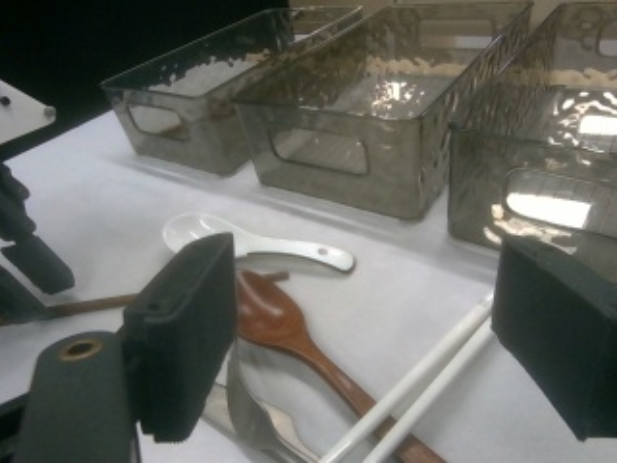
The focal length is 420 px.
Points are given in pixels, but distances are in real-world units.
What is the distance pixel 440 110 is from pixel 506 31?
142 mm

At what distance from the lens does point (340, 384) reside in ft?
0.631

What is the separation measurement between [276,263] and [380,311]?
81mm

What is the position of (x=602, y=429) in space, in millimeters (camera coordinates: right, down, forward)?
(50, 34, 69)

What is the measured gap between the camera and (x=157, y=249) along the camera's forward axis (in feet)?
1.049

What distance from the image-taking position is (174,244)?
29.0 centimetres

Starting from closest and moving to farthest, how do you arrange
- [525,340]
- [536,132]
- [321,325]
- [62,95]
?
[525,340] < [321,325] < [536,132] < [62,95]

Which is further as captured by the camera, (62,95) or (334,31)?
(62,95)

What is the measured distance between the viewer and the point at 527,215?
0.749ft

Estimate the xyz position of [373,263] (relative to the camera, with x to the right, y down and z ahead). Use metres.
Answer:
(0.041, 0.020, 0.264)

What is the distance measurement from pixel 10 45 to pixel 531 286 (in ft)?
2.274

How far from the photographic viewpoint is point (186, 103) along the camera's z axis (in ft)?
1.134

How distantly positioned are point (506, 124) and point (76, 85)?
0.587 metres

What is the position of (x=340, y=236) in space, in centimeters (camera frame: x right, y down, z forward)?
(2.2, 0.3, 29.0)

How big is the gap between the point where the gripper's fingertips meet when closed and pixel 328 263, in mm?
148

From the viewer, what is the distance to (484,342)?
0.203 metres

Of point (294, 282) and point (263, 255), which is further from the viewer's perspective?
point (263, 255)

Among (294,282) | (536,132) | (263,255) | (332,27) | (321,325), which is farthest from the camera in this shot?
(332,27)

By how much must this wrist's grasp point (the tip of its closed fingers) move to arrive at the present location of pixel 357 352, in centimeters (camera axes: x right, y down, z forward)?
(1.2, 5.6, 10.5)

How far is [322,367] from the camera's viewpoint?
0.199 m

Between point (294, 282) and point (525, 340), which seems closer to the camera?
point (525, 340)

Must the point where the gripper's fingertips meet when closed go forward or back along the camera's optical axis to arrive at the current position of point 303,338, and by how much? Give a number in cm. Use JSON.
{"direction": "forward", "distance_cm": 10.3}

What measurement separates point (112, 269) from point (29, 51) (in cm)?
44.0

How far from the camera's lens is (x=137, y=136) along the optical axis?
43.2 cm

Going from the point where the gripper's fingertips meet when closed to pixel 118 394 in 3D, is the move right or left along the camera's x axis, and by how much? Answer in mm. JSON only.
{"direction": "left", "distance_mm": 38}

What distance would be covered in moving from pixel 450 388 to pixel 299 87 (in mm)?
289

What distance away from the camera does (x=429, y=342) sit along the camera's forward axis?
0.699ft
